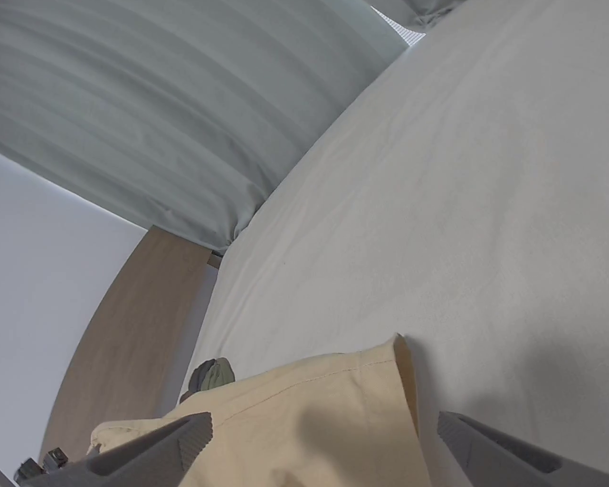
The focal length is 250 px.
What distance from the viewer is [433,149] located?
0.314m

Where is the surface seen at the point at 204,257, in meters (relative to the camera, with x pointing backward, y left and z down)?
(-1.412, 0.586, 0.068)

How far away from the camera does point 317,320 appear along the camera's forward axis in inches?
12.96

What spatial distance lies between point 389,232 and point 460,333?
0.543 ft

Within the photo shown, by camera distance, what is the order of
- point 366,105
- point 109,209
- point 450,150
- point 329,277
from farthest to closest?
1. point 109,209
2. point 366,105
3. point 329,277
4. point 450,150

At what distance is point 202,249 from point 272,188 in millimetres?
572

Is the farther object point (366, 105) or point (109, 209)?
point (109, 209)

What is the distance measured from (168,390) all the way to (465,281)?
113.3cm

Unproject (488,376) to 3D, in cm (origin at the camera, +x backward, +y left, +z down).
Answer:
(-12.0, -12.2, 8.3)

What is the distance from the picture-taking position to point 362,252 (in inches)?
12.85

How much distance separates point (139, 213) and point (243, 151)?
706mm

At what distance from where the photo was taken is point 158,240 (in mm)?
1304

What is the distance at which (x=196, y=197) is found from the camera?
4.209ft

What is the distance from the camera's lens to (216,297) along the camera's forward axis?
1.067 meters

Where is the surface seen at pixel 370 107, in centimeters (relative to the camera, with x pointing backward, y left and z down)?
(-68.5, -18.6, -40.7)

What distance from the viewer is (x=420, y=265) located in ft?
0.748

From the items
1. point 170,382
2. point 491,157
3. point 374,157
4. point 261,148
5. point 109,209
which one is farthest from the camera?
point 109,209

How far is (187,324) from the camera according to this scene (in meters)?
1.101

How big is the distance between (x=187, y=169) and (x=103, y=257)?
63.9 centimetres

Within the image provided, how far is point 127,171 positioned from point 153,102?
40.4 cm

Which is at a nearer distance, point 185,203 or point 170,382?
point 170,382

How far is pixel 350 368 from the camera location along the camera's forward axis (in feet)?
0.427

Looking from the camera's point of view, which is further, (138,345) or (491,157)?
(138,345)
